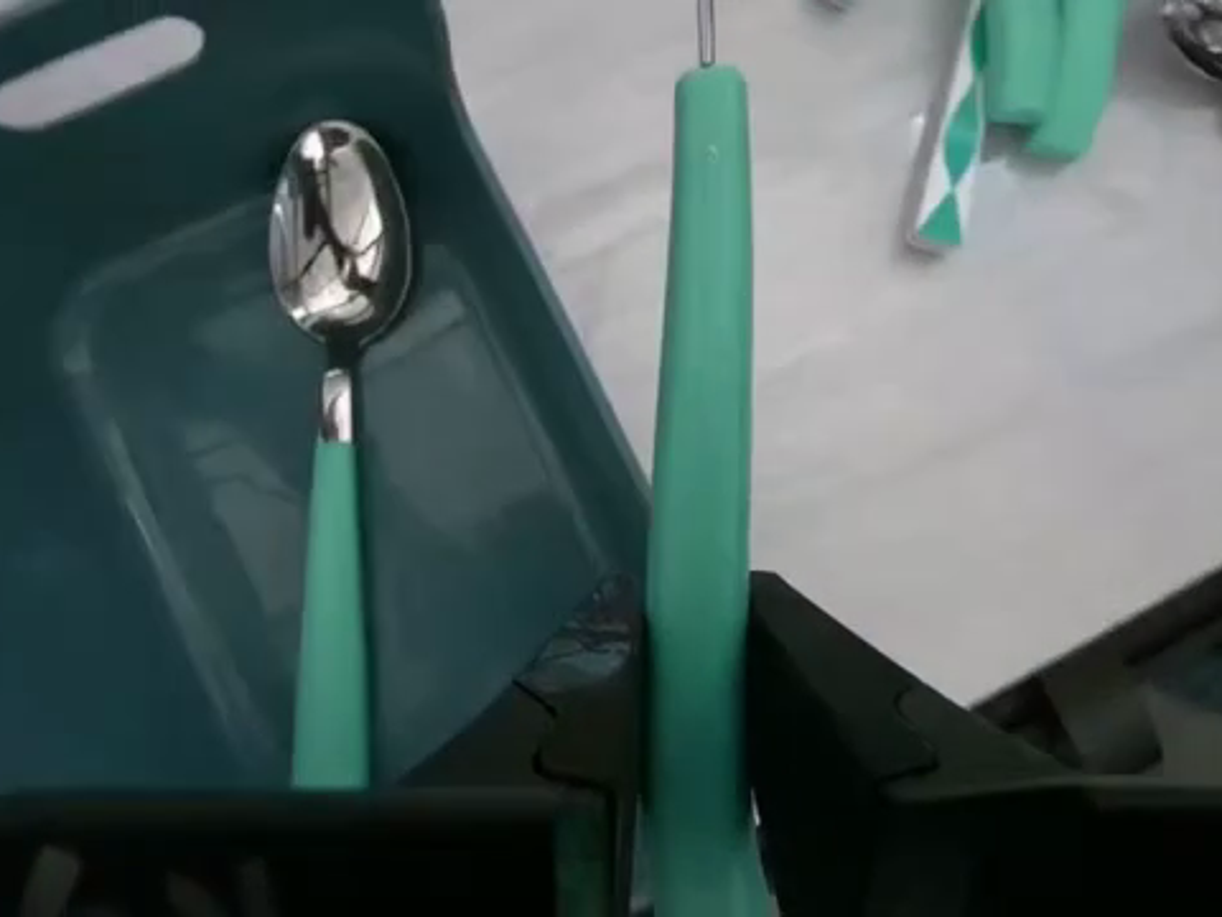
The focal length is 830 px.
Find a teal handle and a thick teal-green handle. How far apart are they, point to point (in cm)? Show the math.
Teal handle: pixel (1019, 62), depth ≈ 23.5 cm
Thick teal-green handle: pixel (334, 701), depth ≈ 21.8 cm
Offset in the image plane ≈ 26.1 cm
Depth offset = 23.5 - 21.8 = 1.7 cm
Straight-line distance = √(offset in the image plane² + depth offset²) = √(26.1² + 1.7²) = 26.2 cm
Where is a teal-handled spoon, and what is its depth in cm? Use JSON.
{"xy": [342, 230], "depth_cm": 21.5}
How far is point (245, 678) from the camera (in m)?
0.228
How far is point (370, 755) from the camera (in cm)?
22.8
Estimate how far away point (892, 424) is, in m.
0.245
